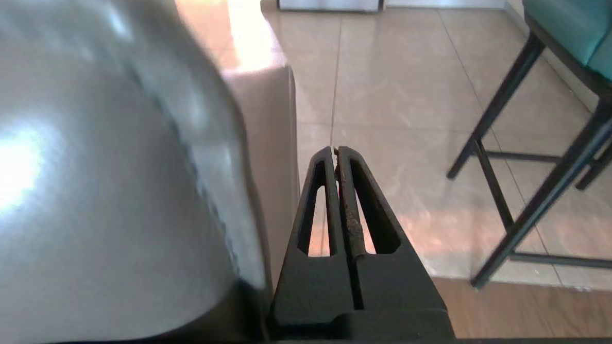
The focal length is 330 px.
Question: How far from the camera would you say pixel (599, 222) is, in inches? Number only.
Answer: 37.4

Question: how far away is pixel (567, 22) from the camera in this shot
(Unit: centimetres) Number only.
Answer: 52.6

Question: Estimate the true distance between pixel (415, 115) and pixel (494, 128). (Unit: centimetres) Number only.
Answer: 30.0

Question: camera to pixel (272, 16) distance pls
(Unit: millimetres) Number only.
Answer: 2030

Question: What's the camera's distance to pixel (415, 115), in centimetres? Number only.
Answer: 132.5

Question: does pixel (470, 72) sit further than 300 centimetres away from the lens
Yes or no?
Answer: no

